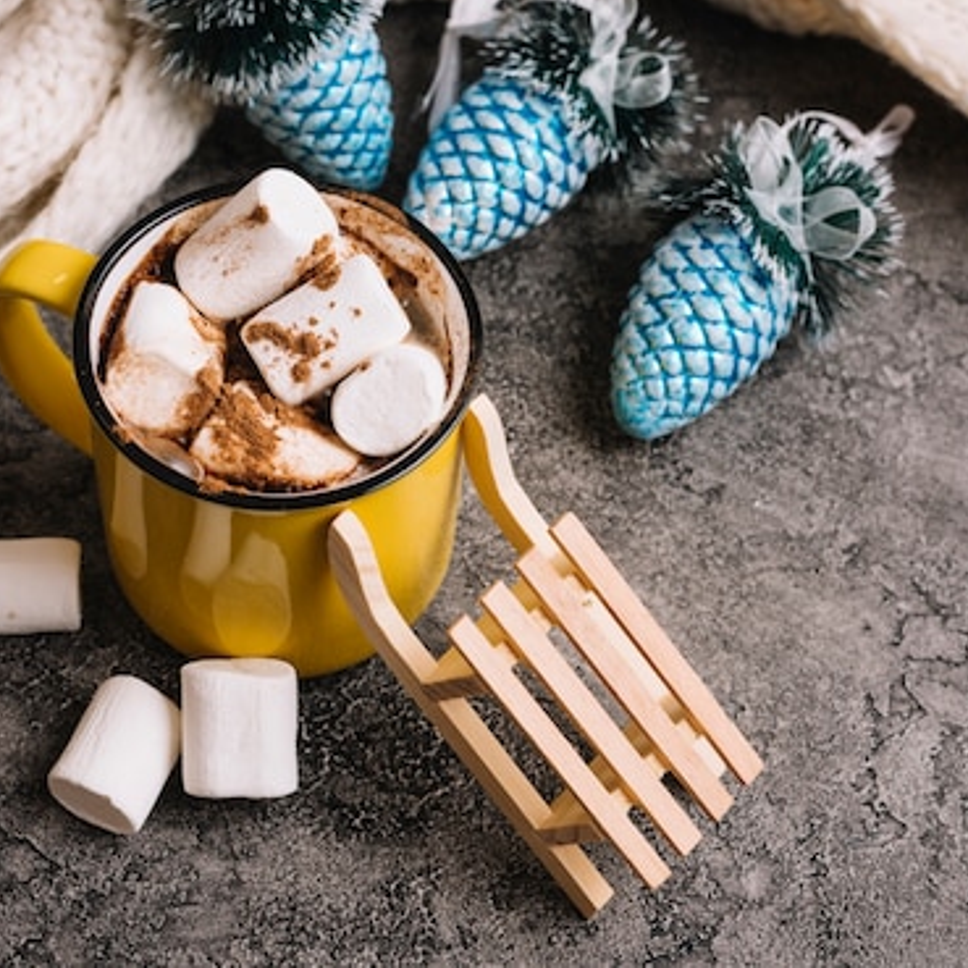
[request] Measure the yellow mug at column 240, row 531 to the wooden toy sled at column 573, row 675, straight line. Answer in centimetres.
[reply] approx. 8cm
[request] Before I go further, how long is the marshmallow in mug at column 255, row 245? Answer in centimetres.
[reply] approx. 4cm
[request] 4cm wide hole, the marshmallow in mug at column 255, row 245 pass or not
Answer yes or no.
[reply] yes
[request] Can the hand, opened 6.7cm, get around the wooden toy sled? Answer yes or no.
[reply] yes
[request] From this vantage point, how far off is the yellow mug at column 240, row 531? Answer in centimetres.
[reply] approx. 56cm
